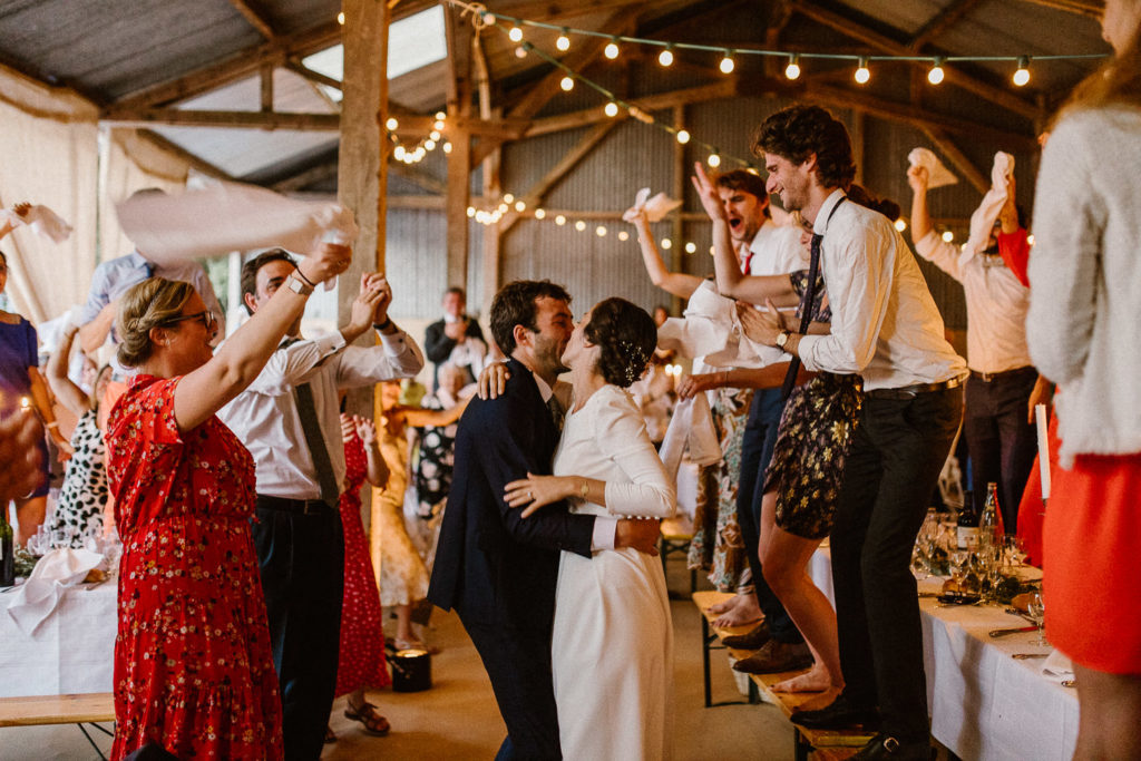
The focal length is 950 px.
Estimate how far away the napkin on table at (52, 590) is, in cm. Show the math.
Endpoints: (89, 549), (17, 624)
Physical span ≈ 34.6 cm
Span in the image = √((89 − 17)² + (624 − 549)²) = 104 px
Distance = focal length × physical span / span in the image = 950 × 34.6 / 104 = 316.1 cm
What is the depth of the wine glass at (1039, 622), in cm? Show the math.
Endpoints: (1035, 592), (1041, 646)
Physical span ≈ 14.5 cm
Span in the image = √((1041 − 1035)² + (646 − 592)²) = 54 px
Distance = focal length × physical span / span in the image = 950 × 14.5 / 54 = 255.1 cm
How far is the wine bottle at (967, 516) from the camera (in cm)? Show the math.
Endpoints: (967, 490), (967, 550)
Physical span ≈ 19.5 cm
Span in the image = 550 − 490 = 60 px
Distance = focal length × physical span / span in the image = 950 × 19.5 / 60 = 308.8 cm
